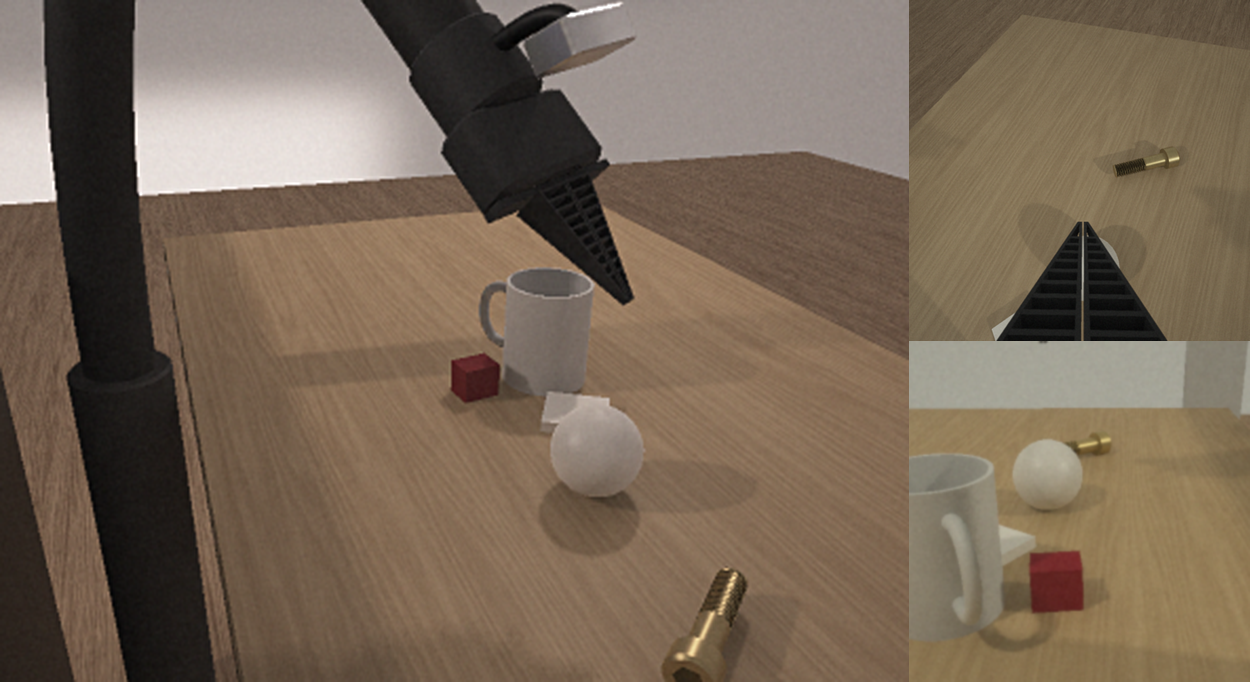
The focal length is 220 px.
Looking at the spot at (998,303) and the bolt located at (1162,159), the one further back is the bolt located at (1162,159).
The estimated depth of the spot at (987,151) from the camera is 387 millimeters.
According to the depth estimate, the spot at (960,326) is 266 millimeters from the camera.
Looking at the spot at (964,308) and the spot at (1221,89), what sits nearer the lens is the spot at (964,308).
